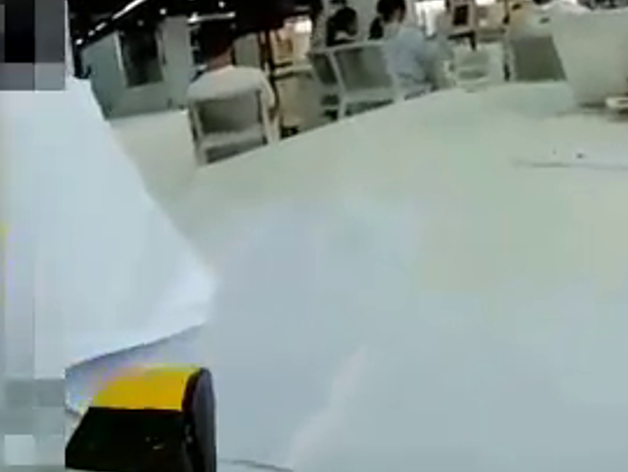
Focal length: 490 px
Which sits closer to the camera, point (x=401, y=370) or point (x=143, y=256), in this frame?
Between point (x=401, y=370) and point (x=143, y=256), the one more in the foreground is point (x=401, y=370).
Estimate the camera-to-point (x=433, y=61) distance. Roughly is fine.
The camera is separated from point (x=433, y=61) by 308 centimeters.
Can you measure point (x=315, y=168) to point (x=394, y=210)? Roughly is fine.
From point (x=315, y=168) to point (x=394, y=210) it is 21 centimeters.
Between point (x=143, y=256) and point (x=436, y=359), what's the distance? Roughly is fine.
Measured point to point, point (x=143, y=256) and point (x=436, y=359) are 19 centimeters apart.
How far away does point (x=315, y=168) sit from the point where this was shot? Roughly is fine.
From the viewpoint of this photo, point (x=315, y=168) is 57 centimeters away.
